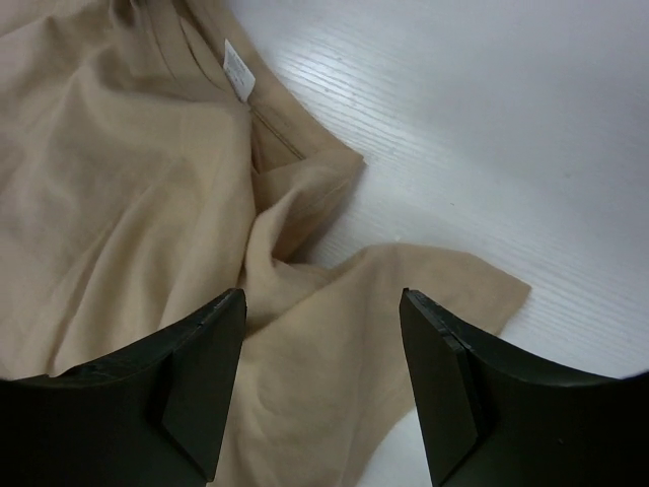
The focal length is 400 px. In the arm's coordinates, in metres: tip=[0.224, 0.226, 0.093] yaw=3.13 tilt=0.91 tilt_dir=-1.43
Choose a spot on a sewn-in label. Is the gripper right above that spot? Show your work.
Sewn-in label: pixel (241, 78)
Where the gripper would land: (346, 286)
Error right in the image ~ -0.071 m
Error up in the image ~ 0.131 m
Image right, in the arm's axes = (cos(yaw), sin(yaw)) = (cos(3.13), sin(3.13)) = (-1.000, 0.012)
Image up, in the arm's axes = (-sin(yaw), cos(yaw)) = (-0.012, -1.000)
Move = error right * image right + error up * image up = -0.071 * (-1.000, 0.012) + 0.131 * (-0.012, -1.000) = (0.069, -0.132) m
New position = tip + move = (0.224, 0.226) + (0.069, -0.132) = (0.293, 0.094) m
Length of the move = sqrt(0.069**2 + (-0.132)**2) = 0.149 m
Lined up (within 0.02 m)? 0.149 >= 0.02, so no
